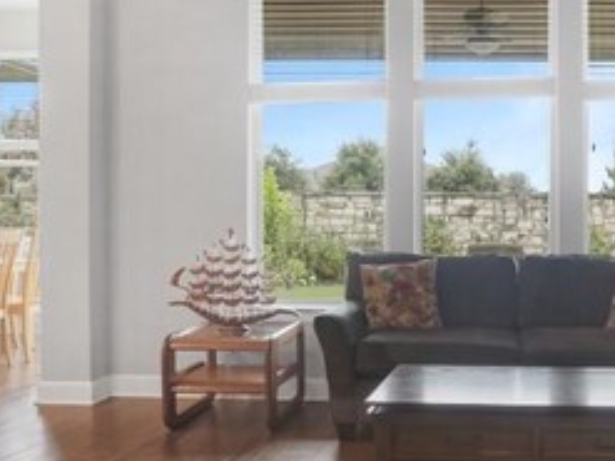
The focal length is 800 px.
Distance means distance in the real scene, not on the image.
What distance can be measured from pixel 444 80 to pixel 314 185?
1.10m

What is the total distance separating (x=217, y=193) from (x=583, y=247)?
2376 mm

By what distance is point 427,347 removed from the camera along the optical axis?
413 cm

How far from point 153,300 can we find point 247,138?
3.94ft

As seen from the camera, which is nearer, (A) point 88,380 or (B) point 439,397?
(B) point 439,397

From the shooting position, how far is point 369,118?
206 inches

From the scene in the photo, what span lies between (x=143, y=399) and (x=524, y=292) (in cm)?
250

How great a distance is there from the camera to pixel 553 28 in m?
4.83

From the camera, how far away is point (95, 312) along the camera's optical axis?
5.45 m

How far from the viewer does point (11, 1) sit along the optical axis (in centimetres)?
818

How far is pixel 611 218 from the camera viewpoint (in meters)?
4.82

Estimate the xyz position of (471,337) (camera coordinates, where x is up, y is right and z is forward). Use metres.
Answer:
(-0.57, 0.88, 4.21)

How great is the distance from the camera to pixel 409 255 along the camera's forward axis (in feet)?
15.9

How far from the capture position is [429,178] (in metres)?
5.12

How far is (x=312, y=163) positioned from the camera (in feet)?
17.6

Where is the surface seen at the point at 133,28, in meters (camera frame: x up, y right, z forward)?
(1.32, -1.08, 5.50)

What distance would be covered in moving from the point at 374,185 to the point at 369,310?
38.7 inches

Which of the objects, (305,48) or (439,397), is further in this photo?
(305,48)

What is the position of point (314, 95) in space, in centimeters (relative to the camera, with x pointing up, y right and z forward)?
(88, 7, 529)

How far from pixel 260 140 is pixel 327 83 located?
0.59 m
